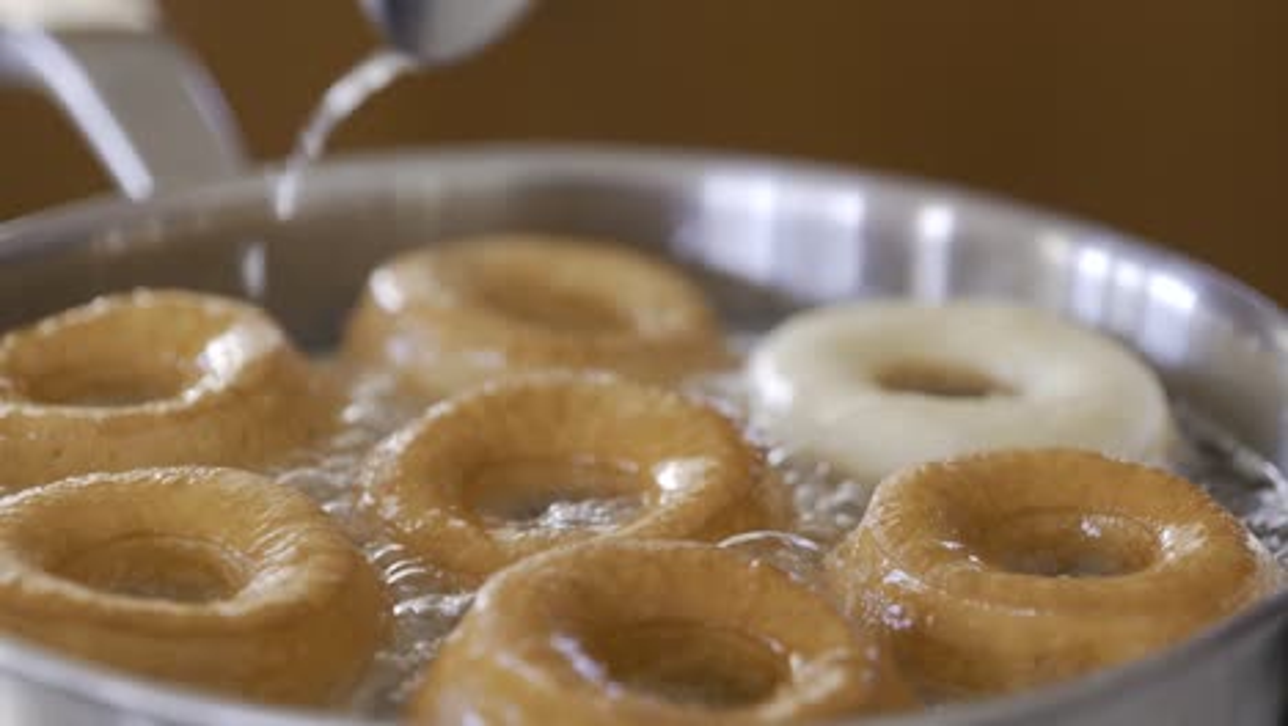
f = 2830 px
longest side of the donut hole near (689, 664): 3 cm
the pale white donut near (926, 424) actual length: 9 cm
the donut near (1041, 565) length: 8 cm
